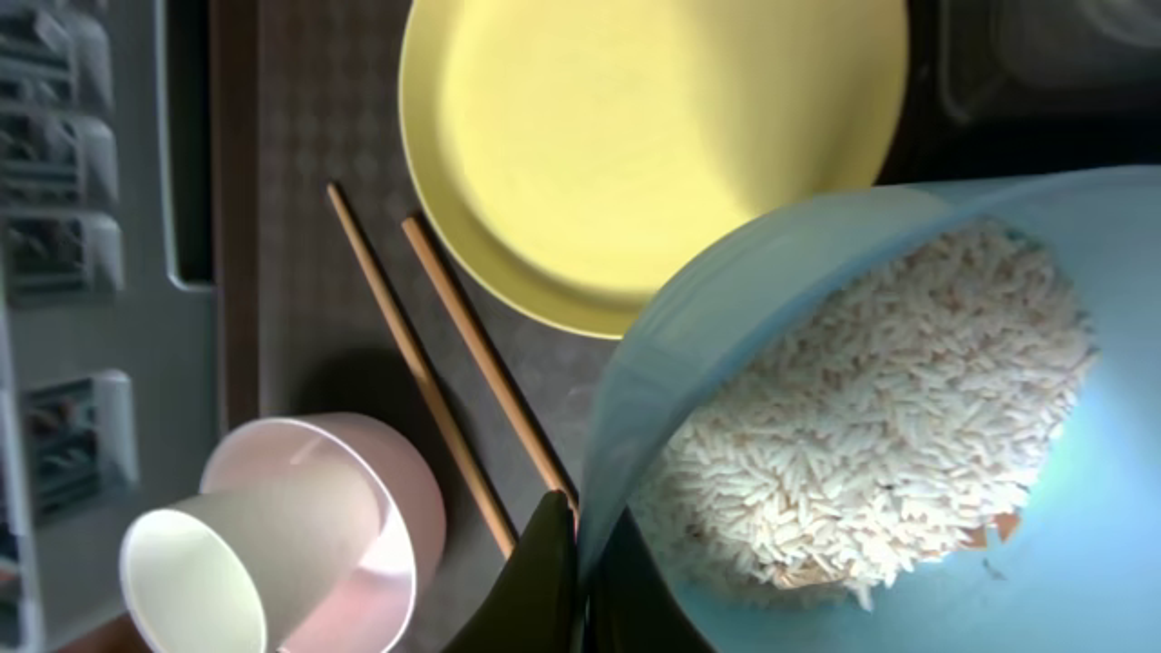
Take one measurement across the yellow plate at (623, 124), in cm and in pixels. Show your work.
Physical size ≈ 17.6 cm
Edges: (410, 168), (878, 168)
Size in the image = 878 - 410 = 468 px
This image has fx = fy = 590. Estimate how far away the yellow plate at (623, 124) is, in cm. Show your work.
Depth = focal length * physical size / size in the image = 590 * 17.6 / 468 = 22.2 cm
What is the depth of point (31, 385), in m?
0.23
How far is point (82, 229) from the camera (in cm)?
24.4
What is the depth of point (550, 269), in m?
0.25
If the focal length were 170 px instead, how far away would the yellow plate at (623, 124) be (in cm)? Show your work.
Depth = focal length * physical size / size in the image = 170 * 17.6 / 468 = 6.4 cm
